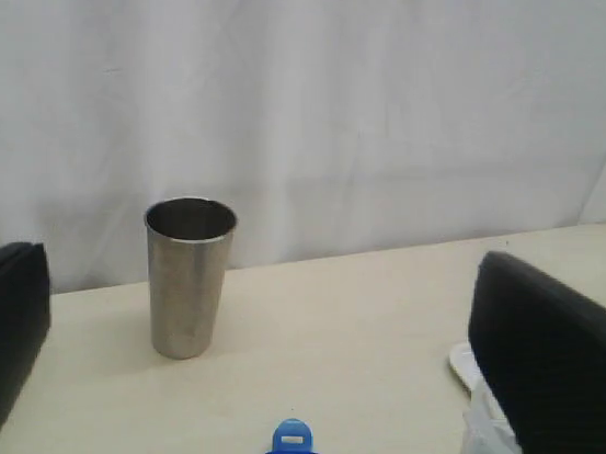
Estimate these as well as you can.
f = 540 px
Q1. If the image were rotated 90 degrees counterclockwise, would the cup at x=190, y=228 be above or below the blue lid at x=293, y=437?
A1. below

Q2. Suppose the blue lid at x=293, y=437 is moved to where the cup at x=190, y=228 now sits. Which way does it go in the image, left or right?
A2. left

